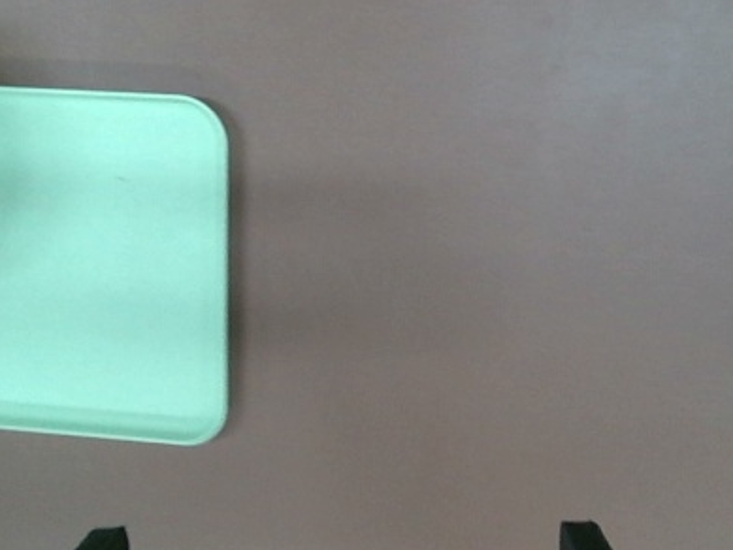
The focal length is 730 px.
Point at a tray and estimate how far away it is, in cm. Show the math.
Location: (10, 260)
Opposite edges: (2, 429), (19, 88)
Apparent size = sqrt((19 - 2)^2 + (429 - 88)^2) = 341 px
Real size: about 27.1 cm
Distance from the camera = focal length * real size / apparent size = 730 * 27.1 / 341 = 58.0 cm
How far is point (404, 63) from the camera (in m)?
0.500
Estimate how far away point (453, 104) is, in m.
0.503
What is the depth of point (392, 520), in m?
0.575
